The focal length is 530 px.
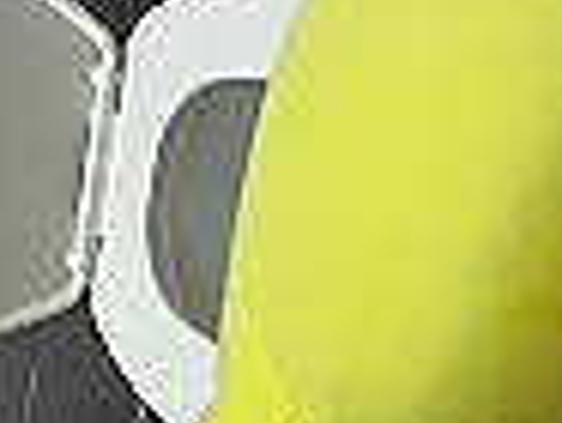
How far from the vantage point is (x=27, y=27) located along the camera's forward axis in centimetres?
48.5

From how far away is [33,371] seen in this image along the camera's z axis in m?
0.87

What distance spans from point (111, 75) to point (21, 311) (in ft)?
0.81

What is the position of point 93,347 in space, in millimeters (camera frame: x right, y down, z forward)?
(-334, 242, 936)

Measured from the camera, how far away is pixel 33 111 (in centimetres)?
50.0

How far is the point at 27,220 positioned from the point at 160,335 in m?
0.18

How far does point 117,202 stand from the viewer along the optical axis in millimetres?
512

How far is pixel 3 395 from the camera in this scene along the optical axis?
848 millimetres

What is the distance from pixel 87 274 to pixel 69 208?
0.228 ft

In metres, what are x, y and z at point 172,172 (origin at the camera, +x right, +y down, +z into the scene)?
(-0.108, -0.039, 0.523)

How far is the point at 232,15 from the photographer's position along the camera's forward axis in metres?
0.41

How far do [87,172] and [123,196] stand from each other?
49 mm

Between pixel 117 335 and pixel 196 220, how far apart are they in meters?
0.14

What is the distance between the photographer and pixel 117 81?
1.710 ft

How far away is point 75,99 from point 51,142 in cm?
4.8

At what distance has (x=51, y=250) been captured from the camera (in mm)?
525

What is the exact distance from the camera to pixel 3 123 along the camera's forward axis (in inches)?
19.20

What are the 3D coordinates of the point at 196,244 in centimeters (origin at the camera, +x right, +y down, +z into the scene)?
(-8.7, 3.4, 54.2)
